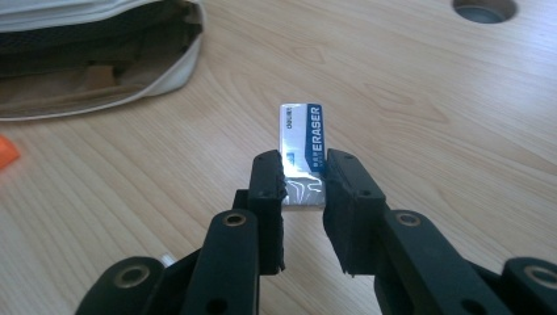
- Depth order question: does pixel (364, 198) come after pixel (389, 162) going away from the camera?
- no
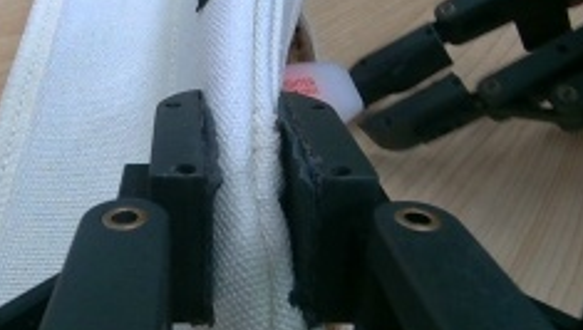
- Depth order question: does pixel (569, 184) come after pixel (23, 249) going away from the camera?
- yes
